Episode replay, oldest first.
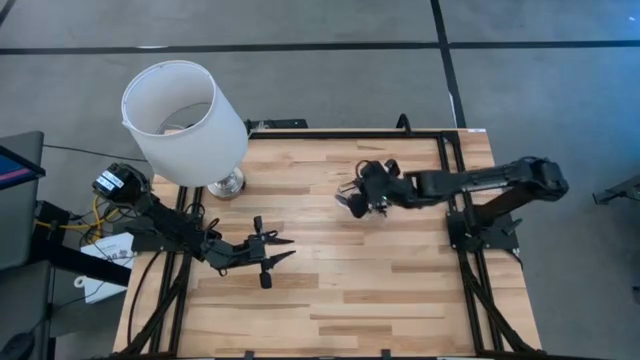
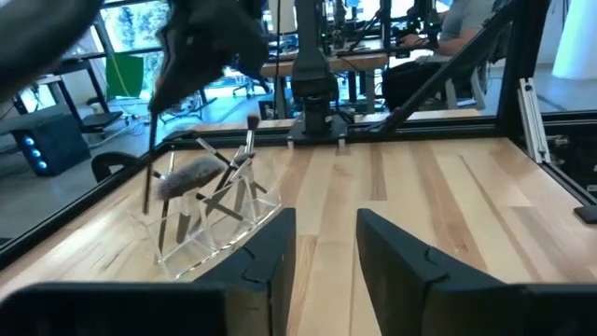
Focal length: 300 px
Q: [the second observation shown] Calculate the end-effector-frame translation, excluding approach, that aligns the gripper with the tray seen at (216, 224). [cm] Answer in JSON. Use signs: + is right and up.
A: {"right_cm": -12.2, "up_cm": -14.6}
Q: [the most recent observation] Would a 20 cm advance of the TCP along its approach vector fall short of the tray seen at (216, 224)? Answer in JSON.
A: {"result": true}
